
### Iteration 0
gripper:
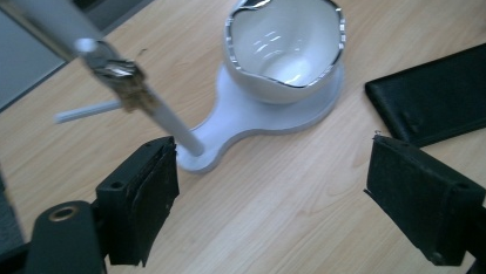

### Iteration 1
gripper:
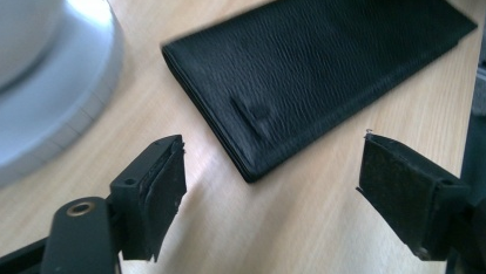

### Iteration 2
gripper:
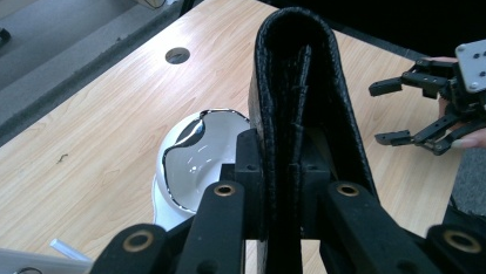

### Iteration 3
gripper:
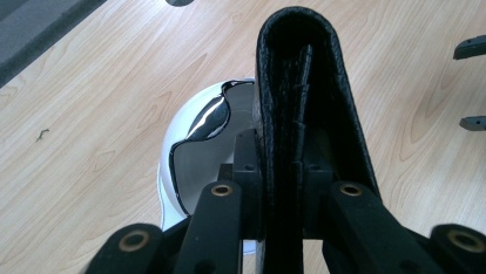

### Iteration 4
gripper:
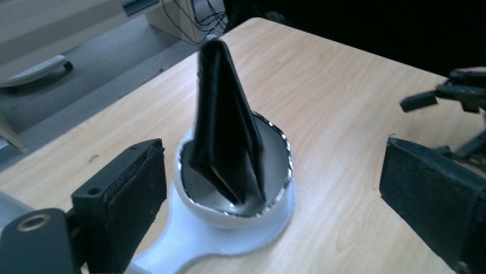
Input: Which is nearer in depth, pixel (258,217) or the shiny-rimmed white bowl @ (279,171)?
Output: Pixel (258,217) is closest.
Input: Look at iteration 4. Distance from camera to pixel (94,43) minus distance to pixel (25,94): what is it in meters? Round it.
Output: by 0.30 m
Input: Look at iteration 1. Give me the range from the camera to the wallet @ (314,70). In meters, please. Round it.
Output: Its depth is about 0.14 m.
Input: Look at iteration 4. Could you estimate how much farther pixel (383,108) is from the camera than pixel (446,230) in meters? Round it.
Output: That's about 0.36 m.
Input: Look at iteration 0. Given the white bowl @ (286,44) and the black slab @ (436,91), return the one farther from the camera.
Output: Looks like the white bowl.
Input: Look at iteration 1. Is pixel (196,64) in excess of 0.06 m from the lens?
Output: yes
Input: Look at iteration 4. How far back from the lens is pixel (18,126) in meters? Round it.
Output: Somewhere near 1.32 m.
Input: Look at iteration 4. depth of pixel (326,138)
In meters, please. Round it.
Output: Around 0.40 m.
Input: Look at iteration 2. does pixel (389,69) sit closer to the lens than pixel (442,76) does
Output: no
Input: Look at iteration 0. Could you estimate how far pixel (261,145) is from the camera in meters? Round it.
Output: 0.32 m.
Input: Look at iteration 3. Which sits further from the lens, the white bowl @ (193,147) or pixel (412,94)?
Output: The farther one is pixel (412,94).
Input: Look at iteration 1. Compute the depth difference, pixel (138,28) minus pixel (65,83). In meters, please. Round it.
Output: By about 0.03 m.
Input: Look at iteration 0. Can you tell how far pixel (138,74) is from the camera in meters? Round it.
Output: It's 0.17 m away.
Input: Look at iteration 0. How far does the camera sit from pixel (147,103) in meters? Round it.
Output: Approximately 0.20 m.
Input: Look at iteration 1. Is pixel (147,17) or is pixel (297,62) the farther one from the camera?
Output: Pixel (147,17) is further.
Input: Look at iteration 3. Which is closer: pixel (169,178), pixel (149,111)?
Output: I'd say pixel (169,178).
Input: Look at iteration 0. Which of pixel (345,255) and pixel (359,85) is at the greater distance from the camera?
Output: pixel (359,85)
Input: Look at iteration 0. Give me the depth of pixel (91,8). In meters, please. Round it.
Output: The depth is 1.49 m.
